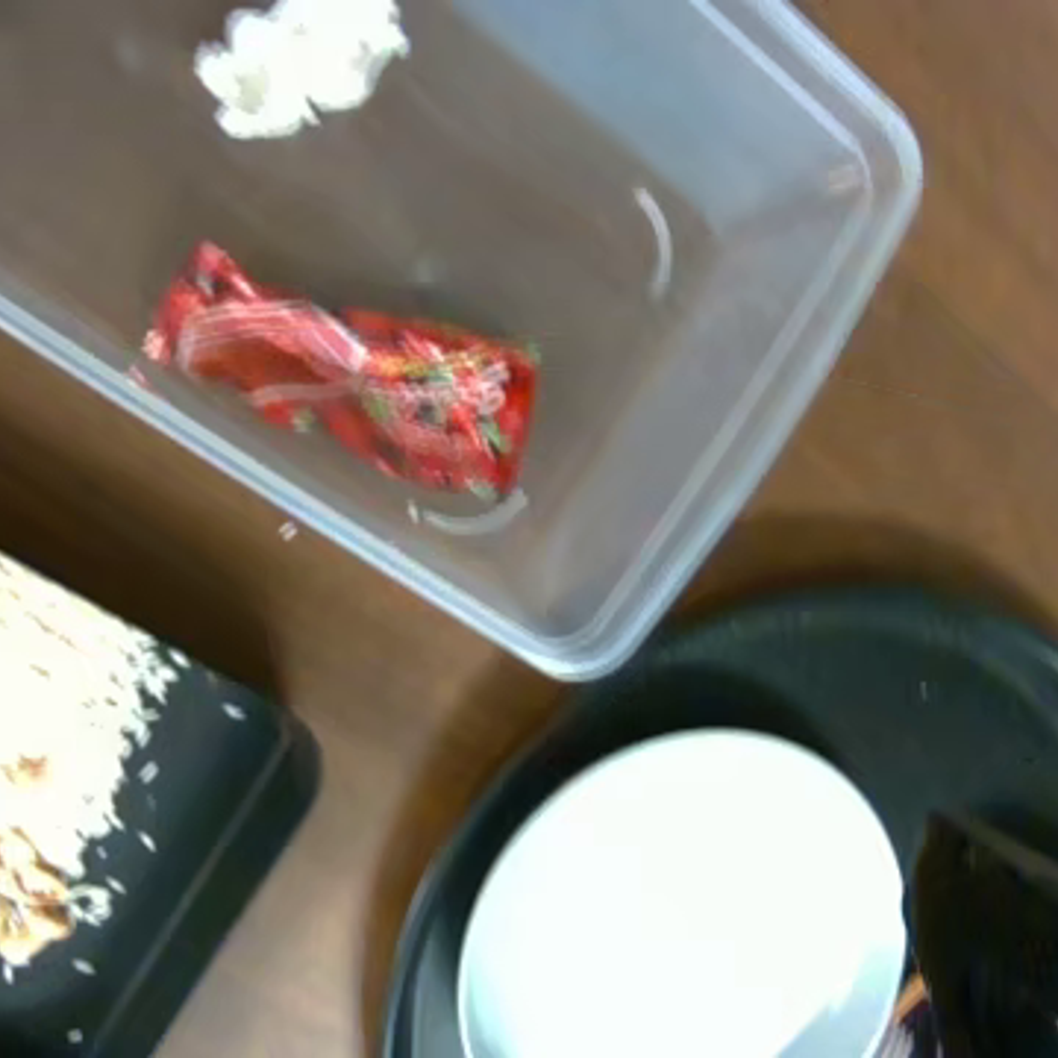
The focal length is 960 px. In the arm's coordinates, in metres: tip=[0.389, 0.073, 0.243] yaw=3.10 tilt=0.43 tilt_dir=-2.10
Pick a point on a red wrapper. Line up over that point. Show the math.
Red wrapper: pixel (415, 386)
Going straight down, the gripper lands at: (301, 572)
Offset right in the picture ~ 0.039 m
Offset up in the picture ~ 0.066 m
Picture right, in the arm's axes = (cos(yaw), sin(yaw)) = (cos(3.10), sin(3.10)) = (-0.999, 0.042)
Picture up, in the arm's axes = (-sin(yaw), cos(yaw)) = (-0.042, -0.999)
Move = offset right * picture right + offset up * picture up = 0.039 * (-0.999, 0.042) + 0.066 * (-0.042, -0.999) = (-0.042, -0.064) m
Target = tip + move = (0.389, 0.073) + (-0.042, -0.064) = (0.347, 0.009) m
Length of the move = sqrt((-0.042)**2 + (-0.064)**2) = 0.077 m
Lined up before moving (within 0.02 m)? 0.077 >= 0.02, so no
